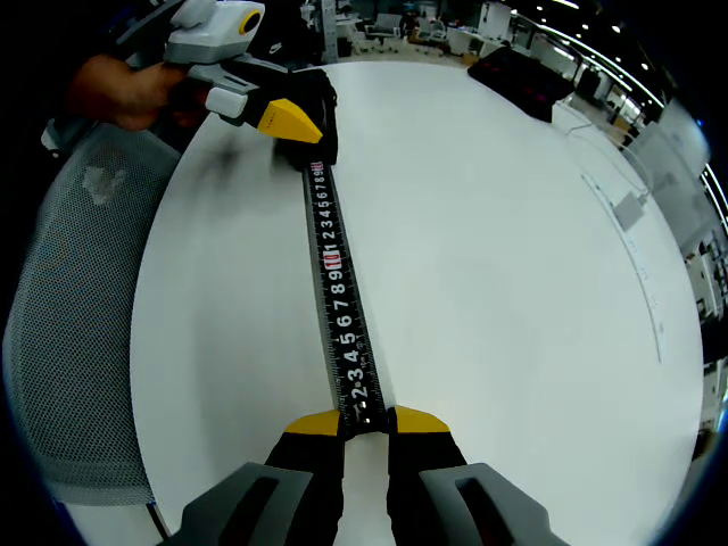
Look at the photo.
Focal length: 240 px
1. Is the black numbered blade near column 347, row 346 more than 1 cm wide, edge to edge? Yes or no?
yes
